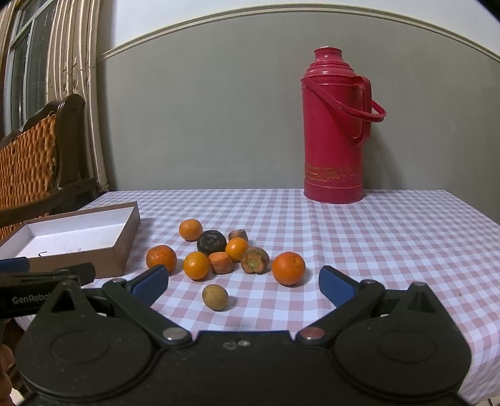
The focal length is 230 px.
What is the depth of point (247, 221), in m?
0.44
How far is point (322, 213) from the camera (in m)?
0.45
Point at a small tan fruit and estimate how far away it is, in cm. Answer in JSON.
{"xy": [215, 297], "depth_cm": 21.8}
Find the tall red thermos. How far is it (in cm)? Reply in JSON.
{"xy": [334, 141], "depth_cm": 45.4}
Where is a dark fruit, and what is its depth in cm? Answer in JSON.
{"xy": [212, 242], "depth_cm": 32.3}
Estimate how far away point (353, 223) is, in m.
0.39
